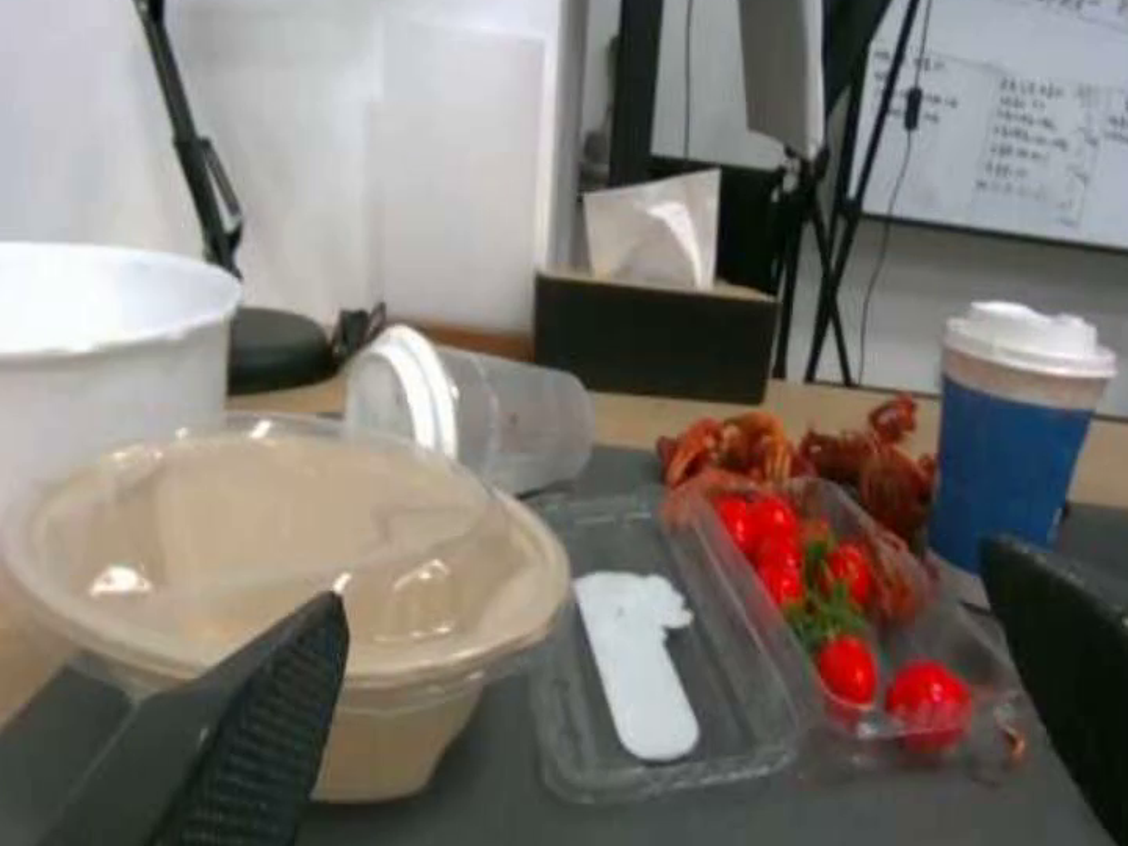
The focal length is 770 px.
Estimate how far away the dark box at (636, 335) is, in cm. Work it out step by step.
Physical size ~ 21.9 cm
Opposite edges: (535, 327), (771, 346)
Apparent size = sqrt((771 - 535)**2 + (346 - 327)**2) = 237 px
Distance from the camera = focal length * physical size / apparent size = 770 * 21.9 / 237 = 71.2 cm
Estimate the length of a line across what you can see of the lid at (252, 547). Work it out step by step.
Physical size ~ 19.1 cm
Opposite edges: (2, 534), (566, 565)
Apparent size = sqrt((566 - 2)**2 + (565 - 534)**2) = 565 px
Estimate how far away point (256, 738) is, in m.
0.091
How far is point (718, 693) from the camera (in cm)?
33.3
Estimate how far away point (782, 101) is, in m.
1.316
